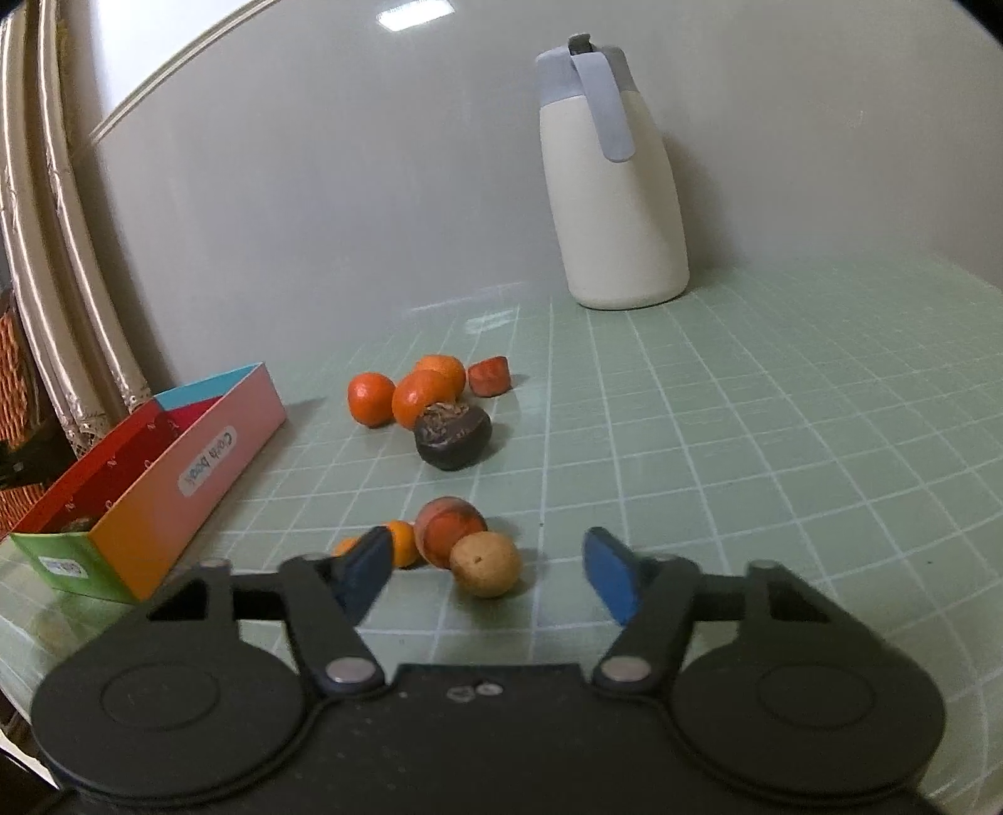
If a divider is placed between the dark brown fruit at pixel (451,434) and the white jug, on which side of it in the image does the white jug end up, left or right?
right

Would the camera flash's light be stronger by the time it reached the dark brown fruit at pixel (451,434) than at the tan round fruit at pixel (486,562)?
no

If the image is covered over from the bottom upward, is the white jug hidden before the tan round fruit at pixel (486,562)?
no

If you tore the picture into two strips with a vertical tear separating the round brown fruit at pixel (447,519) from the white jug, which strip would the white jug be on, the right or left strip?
right

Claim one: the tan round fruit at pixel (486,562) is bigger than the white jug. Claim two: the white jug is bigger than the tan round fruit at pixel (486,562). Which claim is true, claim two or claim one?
claim two

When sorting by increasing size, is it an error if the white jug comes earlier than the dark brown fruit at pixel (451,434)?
yes

